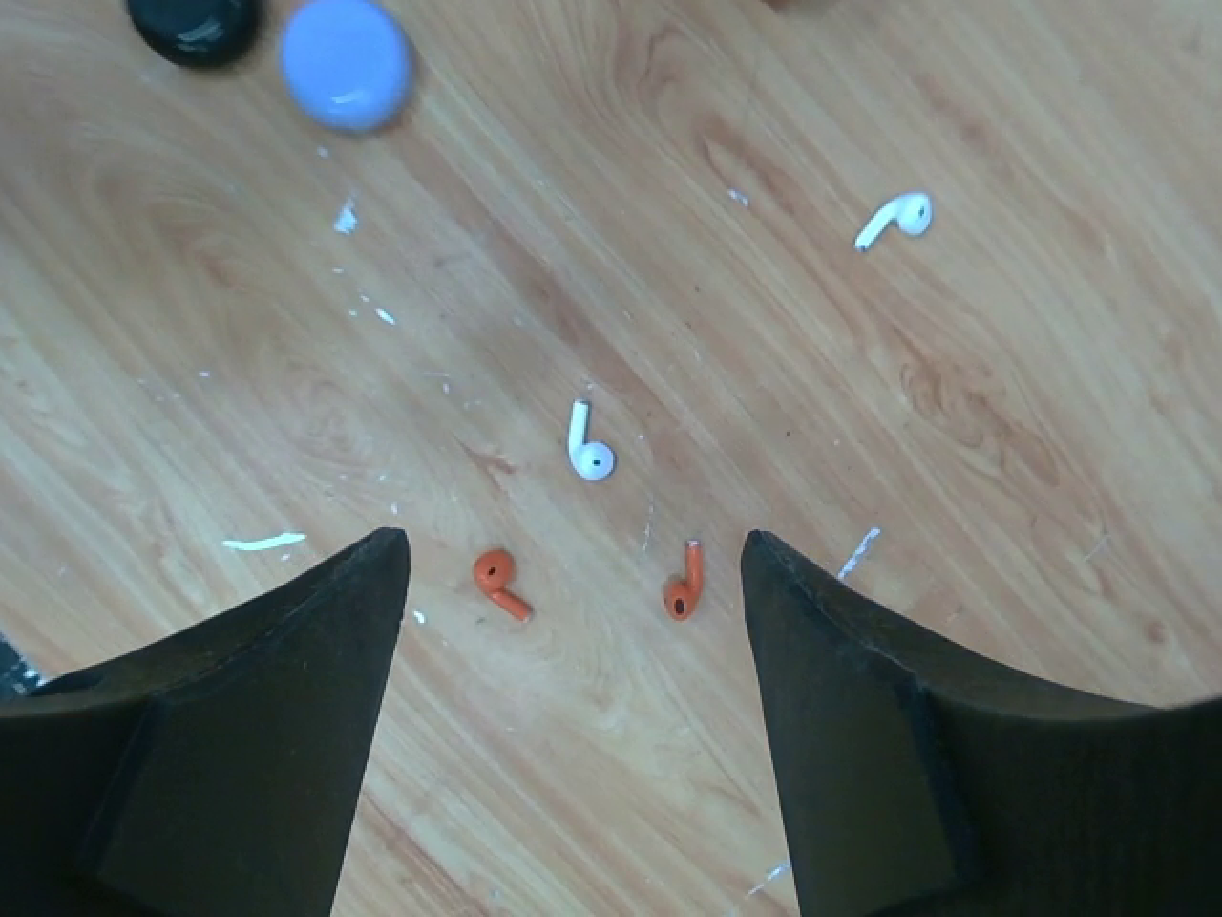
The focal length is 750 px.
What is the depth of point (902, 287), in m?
0.307
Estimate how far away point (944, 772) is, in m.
0.065
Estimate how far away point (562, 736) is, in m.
0.317
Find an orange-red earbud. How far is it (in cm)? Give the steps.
Position in the image: (493, 572)
Edges: (487, 553), (510, 614)
Apparent span = √((510 − 487)² + (614 − 553)²) = 65 px
True span ≈ 2.8 cm
Depth = focal length × true span ÷ apparent span = 750 × 2.8 ÷ 65 = 32.3 cm
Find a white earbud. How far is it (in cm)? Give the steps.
Position in the image: (909, 211)
Edges: (866, 227), (932, 209)
Apparent span = √((932 − 866)² + (227 − 209)²) = 68 px
True span ≈ 2.7 cm
Depth = focal length × true span ÷ apparent span = 750 × 2.7 ÷ 68 = 29.8 cm
